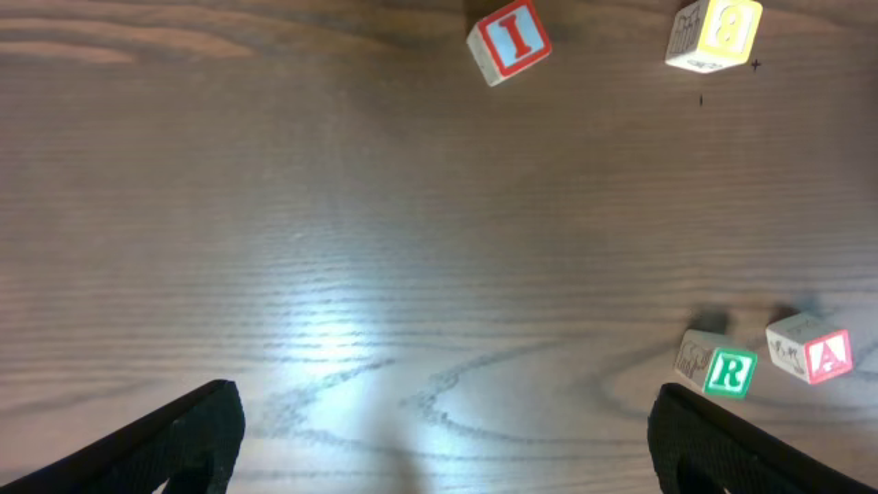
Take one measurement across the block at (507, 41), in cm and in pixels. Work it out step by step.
Actual size ≈ 3.6 cm
Edges: (476, 58), (541, 23)
Size in pixels = sqrt((541 - 476)^2 + (58 - 23)^2) = 74 px
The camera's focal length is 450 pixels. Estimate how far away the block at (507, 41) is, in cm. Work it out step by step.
Distance from the camera = focal length * actual size / size in pixels = 450 * 3.6 / 74 = 21.9 cm
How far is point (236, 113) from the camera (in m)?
0.240
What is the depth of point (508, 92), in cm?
25.3
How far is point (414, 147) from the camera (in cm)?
25.4
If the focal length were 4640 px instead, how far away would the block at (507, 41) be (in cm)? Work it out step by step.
Distance from the camera = focal length * actual size / size in pixels = 4640 * 3.6 / 74 = 225.7 cm
